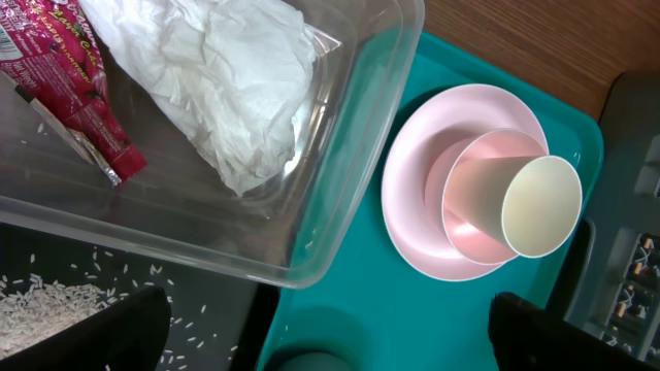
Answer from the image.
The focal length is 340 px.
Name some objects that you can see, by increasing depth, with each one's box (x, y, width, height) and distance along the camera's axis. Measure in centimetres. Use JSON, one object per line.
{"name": "red food pouch", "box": [0, 0, 146, 180], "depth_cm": 19.1}
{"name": "crumpled white tissue", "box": [79, 0, 238, 196], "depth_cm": 23.0}
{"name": "white rice pile", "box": [0, 279, 107, 81], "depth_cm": 24.5}
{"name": "white cup", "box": [444, 156, 138, 102], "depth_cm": 24.8}
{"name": "clear plastic bin", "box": [0, 0, 424, 288], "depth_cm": 28.8}
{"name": "pink plate", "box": [382, 85, 166, 196], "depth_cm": 30.9}
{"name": "pink bowl", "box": [425, 129, 123, 136], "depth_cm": 31.3}
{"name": "teal tray", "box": [258, 33, 345, 338], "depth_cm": 32.9}

